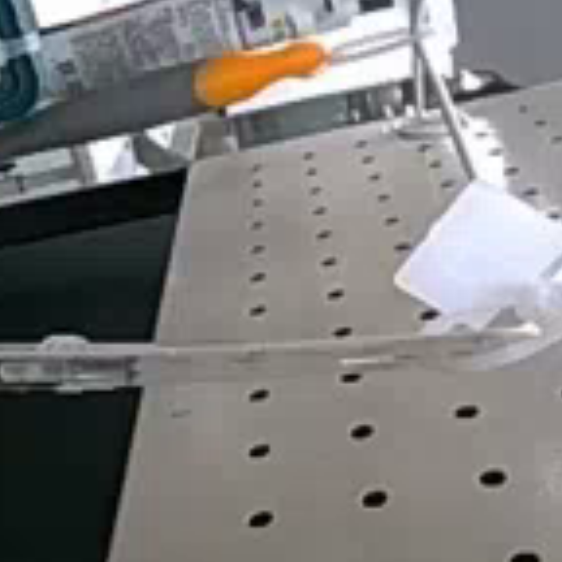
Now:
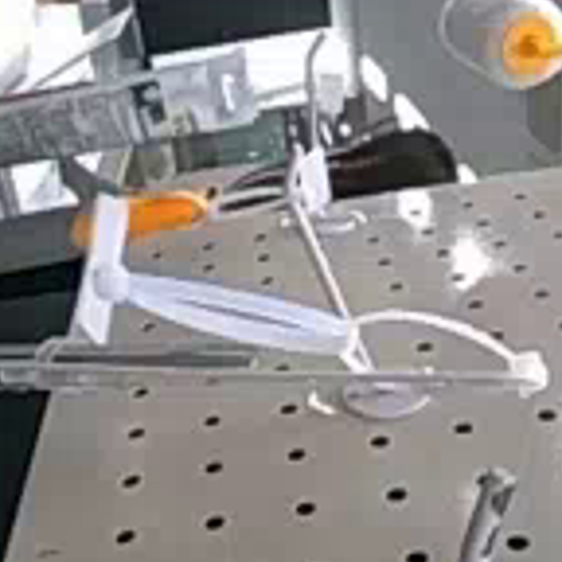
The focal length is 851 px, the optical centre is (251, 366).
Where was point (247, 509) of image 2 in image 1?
[385, 365]
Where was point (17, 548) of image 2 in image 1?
[150, 413]
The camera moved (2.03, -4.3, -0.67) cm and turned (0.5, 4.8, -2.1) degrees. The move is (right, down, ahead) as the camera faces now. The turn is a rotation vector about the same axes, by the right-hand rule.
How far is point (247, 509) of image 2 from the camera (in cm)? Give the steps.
In image 1: (385, 365)
Lens distortion: small
With the camera's turn undone = (385, 365) rotated by (-0.5, -4.8, 2.1) degrees = (313, 376)
Disparity in y = 376 - 509 = -133 px
Pixels from centre = 376 - 366 = 10 px
Depth = (focal length × move down - pixels from centre × move ahead) / disparity = (851 × (-4.3) - 10 × (-0.67)) / (-133) = (-3659.3 - (-6.7)) / (-133) = -3652.6 / (-133) = 27.5 cm
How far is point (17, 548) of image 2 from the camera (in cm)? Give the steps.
In image 1: (150, 413)
Lens distortion: small
With the camera's turn undone = (150, 413) rotated by (-0.5, -4.8, 2.1) degrees = (75, 416)
Disparity in y = 416 - 548 = -132 px
Pixels from centre = 416 - 366 = 50 px
Depth = (focal length × move down - pixels from centre × move ahead) / disparity = (851 × (-4.3) - 50 × (-0.67)) / (-132) = (-3659.3 - (-33.5)) / (-132) = -3625.8 / (-132) = 27.5 cm
